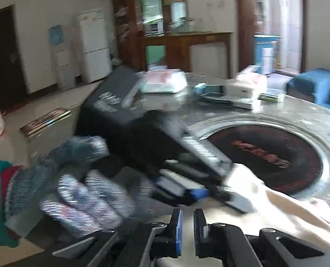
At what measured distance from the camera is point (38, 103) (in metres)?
3.583

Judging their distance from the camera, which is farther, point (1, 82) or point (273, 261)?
point (1, 82)

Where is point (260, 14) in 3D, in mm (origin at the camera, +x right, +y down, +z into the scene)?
(1656, -2229, 3450)

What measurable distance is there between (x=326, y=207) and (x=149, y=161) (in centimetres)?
21.8

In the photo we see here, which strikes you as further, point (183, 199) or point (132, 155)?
point (183, 199)

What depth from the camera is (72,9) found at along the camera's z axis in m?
3.760

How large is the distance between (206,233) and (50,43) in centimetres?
466.7

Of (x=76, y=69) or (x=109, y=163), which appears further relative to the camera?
(x=76, y=69)

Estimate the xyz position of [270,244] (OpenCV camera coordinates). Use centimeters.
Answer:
(3.7, 3.9, 6.7)

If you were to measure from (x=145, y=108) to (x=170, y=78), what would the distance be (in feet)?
0.483

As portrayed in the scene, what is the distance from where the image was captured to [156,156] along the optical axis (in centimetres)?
19.4

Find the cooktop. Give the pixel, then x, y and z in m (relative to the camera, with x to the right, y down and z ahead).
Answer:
[267,158], at (0.175, 0.040, 0.362)

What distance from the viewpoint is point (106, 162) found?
0.623 feet

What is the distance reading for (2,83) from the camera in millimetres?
3458

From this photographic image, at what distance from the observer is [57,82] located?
4.133 metres

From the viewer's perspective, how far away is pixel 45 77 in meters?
3.932

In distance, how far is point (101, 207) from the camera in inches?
6.32

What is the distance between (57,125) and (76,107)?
12.9cm
